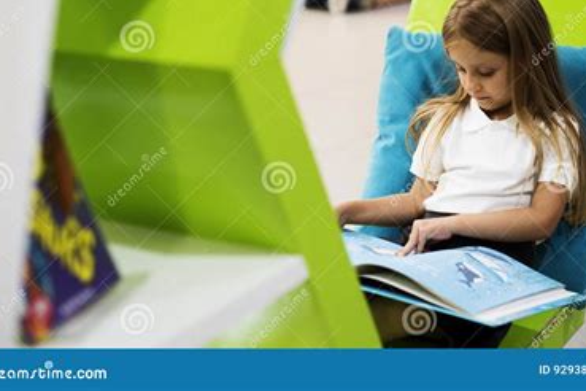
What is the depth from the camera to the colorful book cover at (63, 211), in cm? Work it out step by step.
Edges: (48, 108), (34, 344)
Actual span parallel to the image plane ~ 22.3 cm
Span in pixels = sqrt((48 - 34)**2 + (344 - 108)**2) = 236 px
Focal length ~ 1730 px
Depth = focal length * actual span / span in pixels = 1730 * 22.3 / 236 = 163.5 cm
